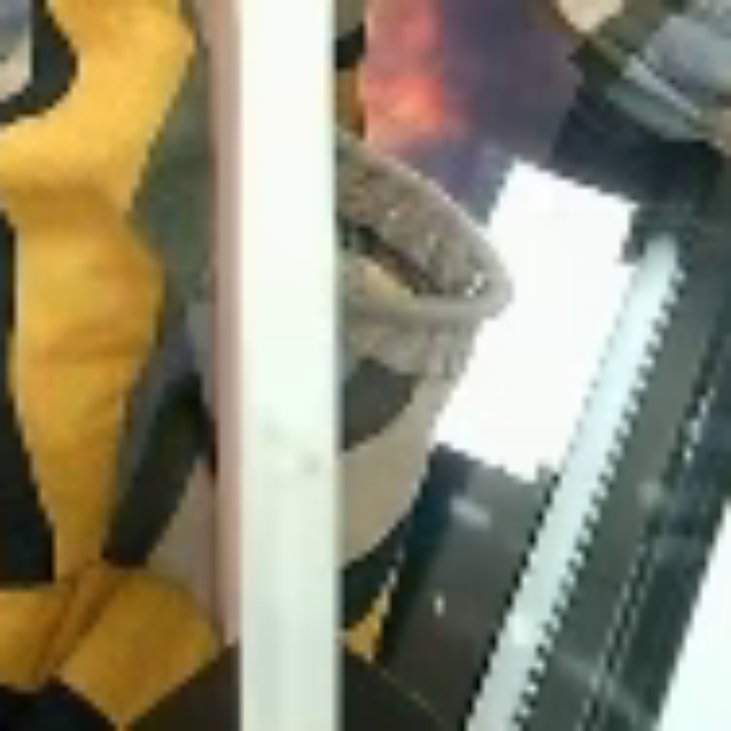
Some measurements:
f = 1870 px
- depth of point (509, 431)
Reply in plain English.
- The depth of point (509, 431) is 507mm.
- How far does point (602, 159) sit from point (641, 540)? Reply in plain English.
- Point (602, 159) lies at a distance from point (641, 540) of about 119mm.
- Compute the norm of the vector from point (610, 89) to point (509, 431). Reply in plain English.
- Measured in 3D, the distance from point (610, 89) to point (509, 431) is 103mm.
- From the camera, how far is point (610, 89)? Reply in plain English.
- The estimated depth of point (610, 89) from the camera is 531mm.
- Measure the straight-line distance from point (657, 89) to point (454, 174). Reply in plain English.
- Going straight from point (657, 89) to point (454, 174) covers 62mm.
